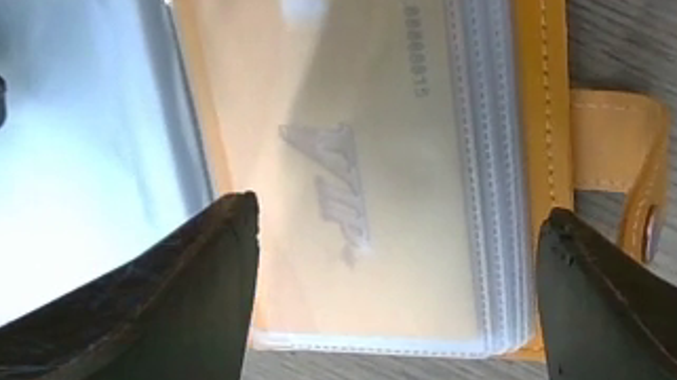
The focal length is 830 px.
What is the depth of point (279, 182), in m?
0.17
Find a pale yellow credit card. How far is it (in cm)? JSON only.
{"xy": [317, 51], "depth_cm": 15.9}
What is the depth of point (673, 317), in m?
0.09
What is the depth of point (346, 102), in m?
0.16
